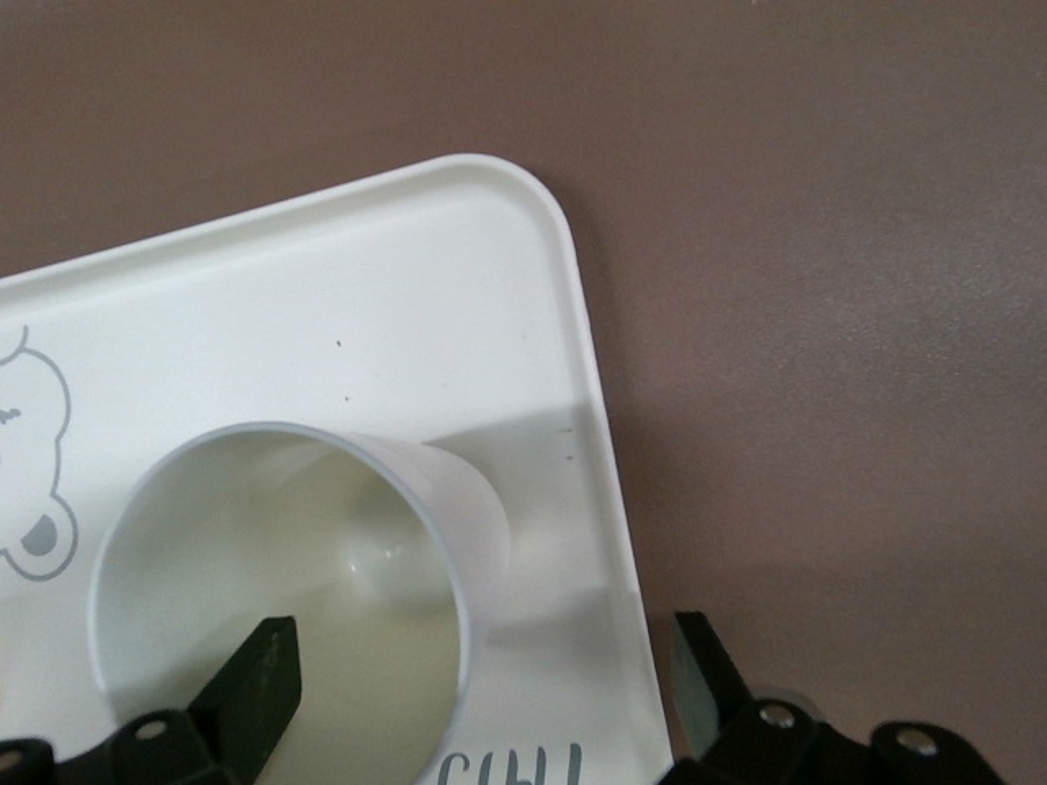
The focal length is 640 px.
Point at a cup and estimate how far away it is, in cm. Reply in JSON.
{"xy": [368, 538], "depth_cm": 19.9}
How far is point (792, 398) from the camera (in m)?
0.18
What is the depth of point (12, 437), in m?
0.23
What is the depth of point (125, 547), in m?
0.12
